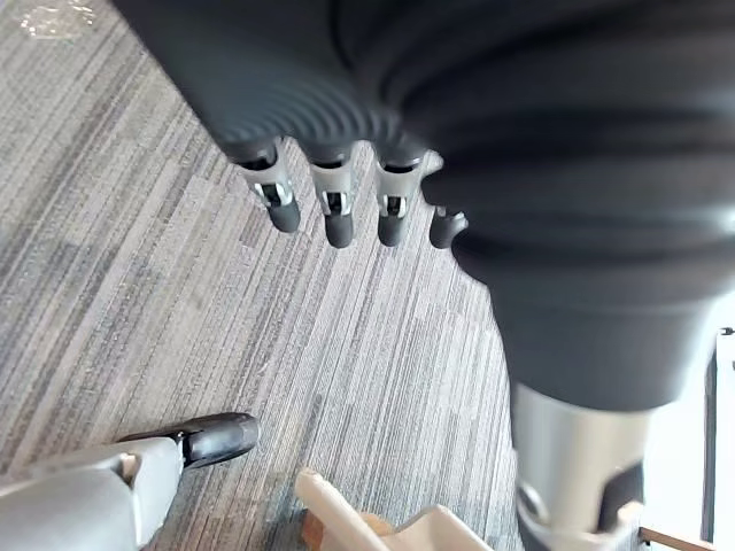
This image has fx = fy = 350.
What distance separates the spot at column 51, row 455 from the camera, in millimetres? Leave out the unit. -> 449
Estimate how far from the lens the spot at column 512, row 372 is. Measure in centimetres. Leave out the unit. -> 8.7
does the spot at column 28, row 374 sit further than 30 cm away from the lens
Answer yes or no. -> Yes.
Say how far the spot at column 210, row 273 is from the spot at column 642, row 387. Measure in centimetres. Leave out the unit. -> 59.9
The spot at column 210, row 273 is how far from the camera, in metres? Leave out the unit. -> 0.569
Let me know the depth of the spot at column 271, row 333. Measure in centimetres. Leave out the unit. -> 61.2
